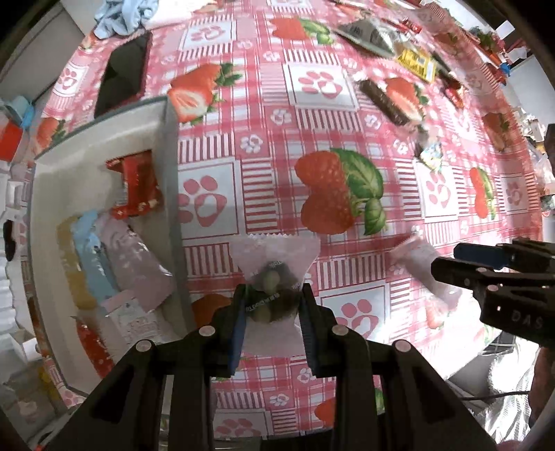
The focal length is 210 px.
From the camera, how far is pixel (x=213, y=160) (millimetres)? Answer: 176 millimetres
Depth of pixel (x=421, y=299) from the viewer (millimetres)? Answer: 183 millimetres
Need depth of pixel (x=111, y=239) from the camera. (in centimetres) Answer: 14.7 centimetres
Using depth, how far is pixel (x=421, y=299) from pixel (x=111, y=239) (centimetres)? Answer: 30.9 centimetres
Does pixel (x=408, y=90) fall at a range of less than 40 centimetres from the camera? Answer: yes
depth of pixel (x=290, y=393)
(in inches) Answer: 6.7 inches
